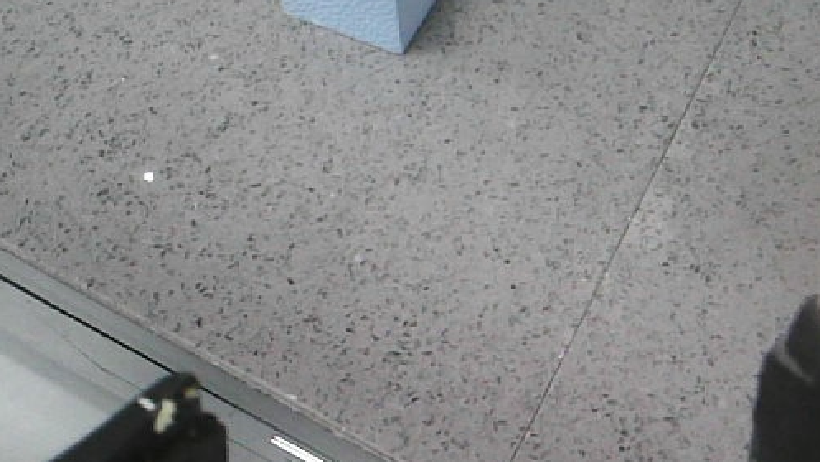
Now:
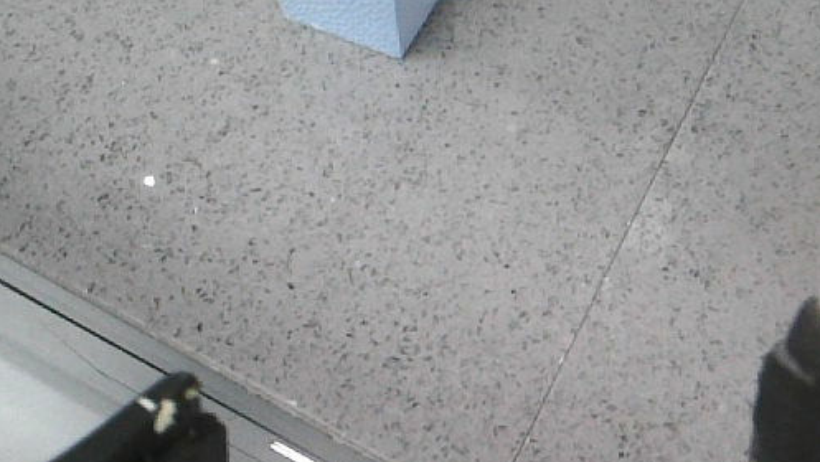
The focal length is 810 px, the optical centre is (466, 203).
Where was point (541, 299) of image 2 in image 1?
[542, 294]
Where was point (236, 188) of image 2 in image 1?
[236, 184]
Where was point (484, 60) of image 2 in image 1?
[484, 56]
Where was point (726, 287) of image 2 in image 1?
[727, 282]
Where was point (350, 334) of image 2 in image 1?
[350, 329]
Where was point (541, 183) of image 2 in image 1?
[542, 179]
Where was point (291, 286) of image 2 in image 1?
[290, 281]
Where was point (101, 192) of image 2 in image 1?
[101, 187]
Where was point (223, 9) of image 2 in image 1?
[222, 4]
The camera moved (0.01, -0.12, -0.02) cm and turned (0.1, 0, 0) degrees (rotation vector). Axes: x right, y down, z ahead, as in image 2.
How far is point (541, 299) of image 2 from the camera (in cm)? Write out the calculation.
Same point in image 1: (542, 294)
Lens distortion: small
Without the rotation = (542, 294) rotated by (-0.1, 0, 0) degrees = (542, 295)
Shift in y = 295 - 299 = -4 px, too small to triangulate
Depth ≈ 30.1 cm
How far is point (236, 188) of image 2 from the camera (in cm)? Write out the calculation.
Same point in image 1: (236, 184)
Lens distortion: small
Without the rotation = (236, 184) rotated by (-0.1, 0, 0) degrees = (236, 185)
Shift in y = 185 - 188 = -3 px, too small to triangulate
Depth ≈ 32.3 cm
